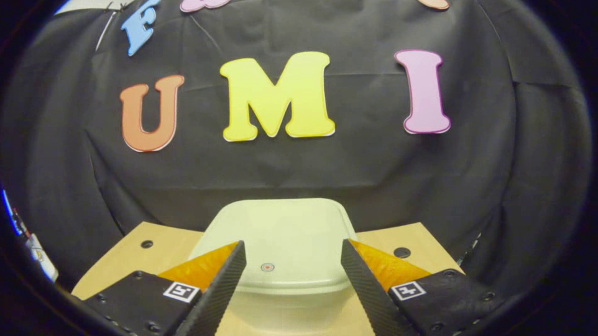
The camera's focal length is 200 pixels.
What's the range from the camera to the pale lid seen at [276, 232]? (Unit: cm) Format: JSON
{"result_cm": 25.0}
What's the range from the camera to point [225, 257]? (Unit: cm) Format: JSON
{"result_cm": 12.0}
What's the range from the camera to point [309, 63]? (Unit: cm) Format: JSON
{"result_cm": 52.0}
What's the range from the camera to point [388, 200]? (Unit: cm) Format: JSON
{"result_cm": 61.5}
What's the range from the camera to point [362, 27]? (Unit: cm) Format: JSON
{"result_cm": 45.4}
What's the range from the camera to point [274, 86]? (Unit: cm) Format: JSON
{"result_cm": 54.8}
